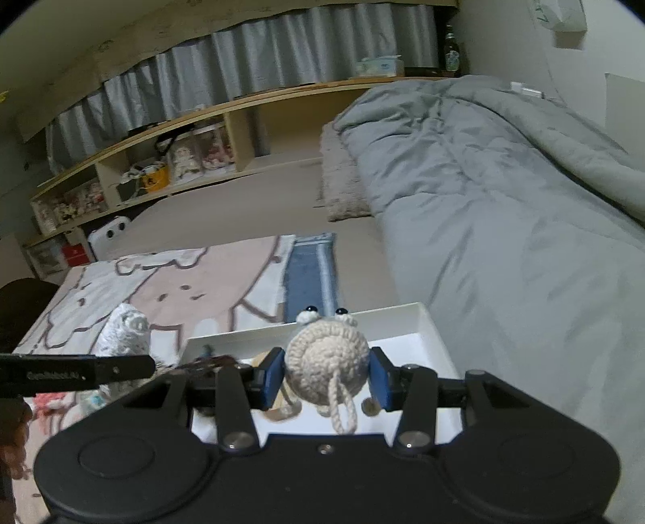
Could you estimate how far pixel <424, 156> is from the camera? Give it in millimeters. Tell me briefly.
Maybe 554 mm.
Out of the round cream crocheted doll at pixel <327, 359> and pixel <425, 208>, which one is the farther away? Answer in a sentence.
Pixel <425, 208> is deeper.
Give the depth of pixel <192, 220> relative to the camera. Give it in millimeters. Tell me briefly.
Roughly 846 mm from the viewpoint.
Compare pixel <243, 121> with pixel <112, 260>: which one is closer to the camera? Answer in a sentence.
Pixel <112, 260> is closer to the camera.
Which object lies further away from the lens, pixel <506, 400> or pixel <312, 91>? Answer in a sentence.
Pixel <312, 91>, it's more distant.
